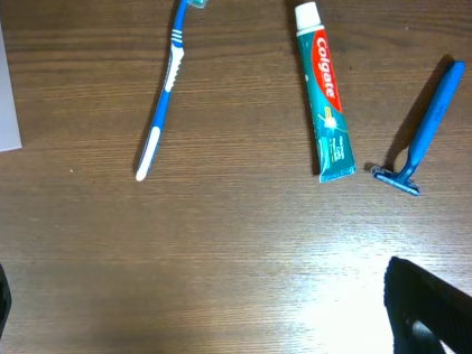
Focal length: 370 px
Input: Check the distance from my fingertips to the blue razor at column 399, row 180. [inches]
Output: 11 inches
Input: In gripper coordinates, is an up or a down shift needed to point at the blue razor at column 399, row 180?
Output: down
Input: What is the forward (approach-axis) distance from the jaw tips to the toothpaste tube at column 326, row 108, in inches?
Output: 8 inches
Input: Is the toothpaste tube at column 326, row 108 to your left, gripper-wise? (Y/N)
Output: N
